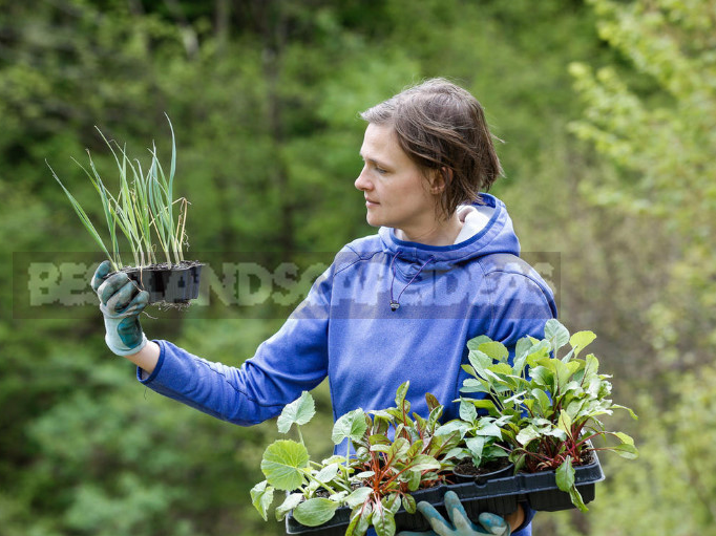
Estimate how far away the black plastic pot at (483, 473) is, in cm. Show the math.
Edges: (452, 473), (513, 470)
Real span ≈ 7.7 cm
Span in pixels = sqrt((513 - 452)^2 + (473 - 470)^2) = 61 px
Focal length ≈ 2590 px
Depth = focal length * real span / span in pixels = 2590 * 7.7 / 61 = 326.9 cm
